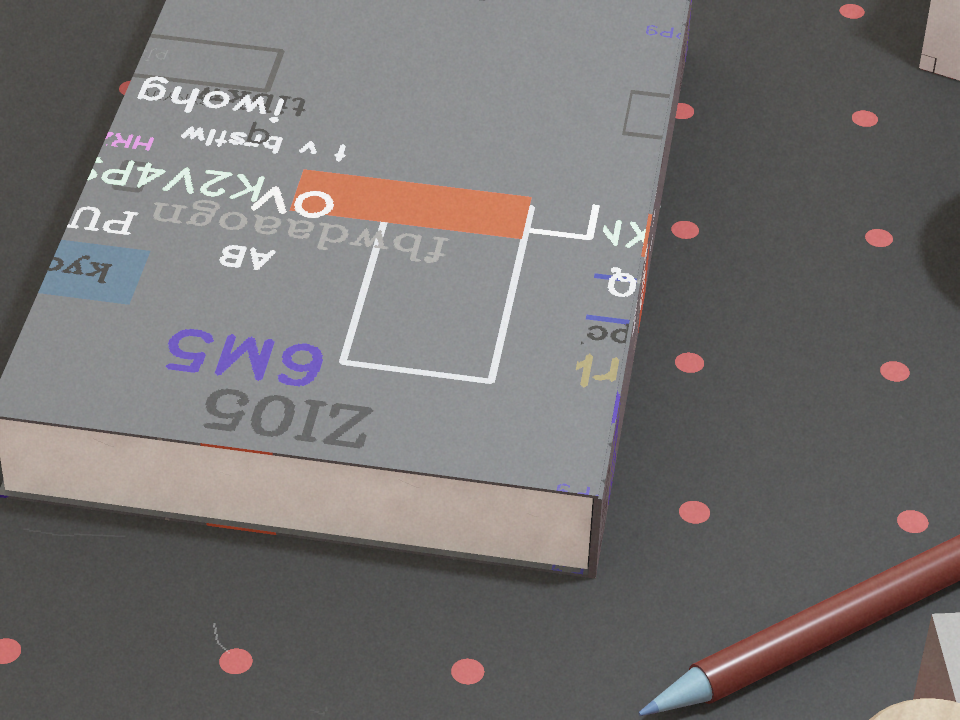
**Question:** Say how far the spot at (299, 602) is from the spot at (568, 533).
1) 2.8 inches 2) 5.7 inches
**Answer:** 1

**Question:** Give the 3D distance separating the spot at (399, 19) and the spot at (786, 447).
1) 1.6 inches 2) 3.4 inches 3) 0.7 inches 4) 7.5 inches
**Answer:** 4

**Question:** What's the spatial distance between the spot at (377, 444) and the spot at (462, 99)?
1) 3.7 inches 2) 5.7 inches 3) 8.8 inches
**Answer:** 2

**Question:** Tell me the distance from the viewpoint to the spot at (786, 447).
1) 27.1 inches 2) 48.6 inches 3) 87.3 inches 4) 15.1 inches
**Answer:** 1

